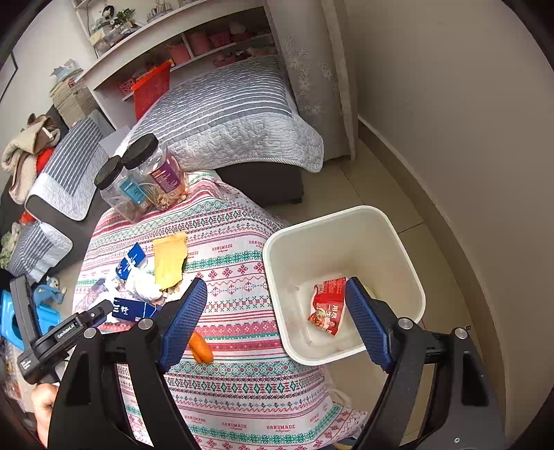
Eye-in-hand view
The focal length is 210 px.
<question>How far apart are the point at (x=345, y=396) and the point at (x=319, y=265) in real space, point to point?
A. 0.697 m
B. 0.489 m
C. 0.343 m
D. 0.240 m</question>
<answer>C.</answer>
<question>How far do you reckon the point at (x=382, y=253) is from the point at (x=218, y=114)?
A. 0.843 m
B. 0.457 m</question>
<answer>B.</answer>
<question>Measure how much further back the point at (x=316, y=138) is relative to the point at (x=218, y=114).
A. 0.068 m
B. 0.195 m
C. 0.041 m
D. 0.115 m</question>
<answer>A.</answer>
